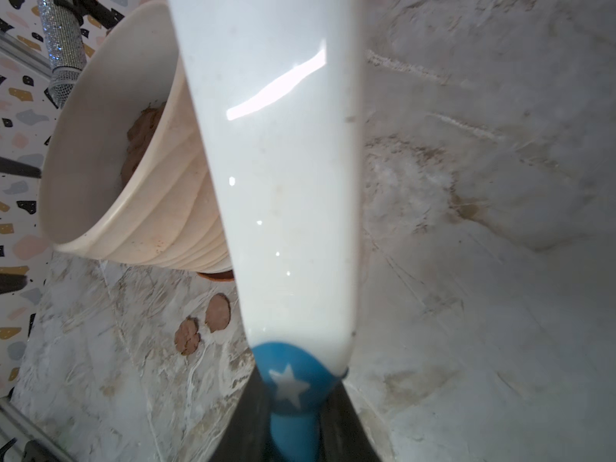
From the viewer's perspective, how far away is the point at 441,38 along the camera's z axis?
269 mm

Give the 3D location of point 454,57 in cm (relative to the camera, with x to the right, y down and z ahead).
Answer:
(14.2, -15.8, 25.8)

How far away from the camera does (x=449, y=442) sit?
0.630 feet

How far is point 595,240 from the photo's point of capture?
0.184 meters

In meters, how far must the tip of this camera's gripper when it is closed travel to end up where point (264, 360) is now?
0.035

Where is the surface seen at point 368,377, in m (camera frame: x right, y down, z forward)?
(0.051, 0.117, 0.225)

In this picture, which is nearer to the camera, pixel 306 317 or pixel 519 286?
pixel 306 317

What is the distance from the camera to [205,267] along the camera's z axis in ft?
0.789

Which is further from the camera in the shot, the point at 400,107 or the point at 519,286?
the point at 400,107

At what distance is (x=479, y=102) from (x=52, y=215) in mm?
384

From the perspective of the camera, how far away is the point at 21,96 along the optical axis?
1.923 feet

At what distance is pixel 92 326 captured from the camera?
44.1 centimetres

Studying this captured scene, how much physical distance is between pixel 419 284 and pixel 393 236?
4.5 centimetres

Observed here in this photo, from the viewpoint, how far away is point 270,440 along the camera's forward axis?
66 mm

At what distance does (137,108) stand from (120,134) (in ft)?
0.111

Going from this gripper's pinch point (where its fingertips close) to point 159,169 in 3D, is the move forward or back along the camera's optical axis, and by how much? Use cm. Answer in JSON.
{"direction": "forward", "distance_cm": 5.2}

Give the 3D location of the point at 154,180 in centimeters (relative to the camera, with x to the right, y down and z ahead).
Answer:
(-9.1, -2.8, 14.9)

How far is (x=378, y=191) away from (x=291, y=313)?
217 mm

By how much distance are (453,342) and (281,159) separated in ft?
0.702

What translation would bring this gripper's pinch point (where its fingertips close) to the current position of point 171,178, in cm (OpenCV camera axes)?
(-8.0, -8.0, 6.0)

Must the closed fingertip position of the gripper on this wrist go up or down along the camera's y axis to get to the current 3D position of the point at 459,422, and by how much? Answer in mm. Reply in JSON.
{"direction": "down", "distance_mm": 78}

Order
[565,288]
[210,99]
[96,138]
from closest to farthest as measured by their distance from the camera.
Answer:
[210,99], [565,288], [96,138]

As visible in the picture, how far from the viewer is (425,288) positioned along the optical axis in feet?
0.728

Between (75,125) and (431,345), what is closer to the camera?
(431,345)

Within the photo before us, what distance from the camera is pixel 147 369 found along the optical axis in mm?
351

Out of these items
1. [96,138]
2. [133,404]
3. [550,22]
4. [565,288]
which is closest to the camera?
[565,288]

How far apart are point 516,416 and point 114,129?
42.4cm
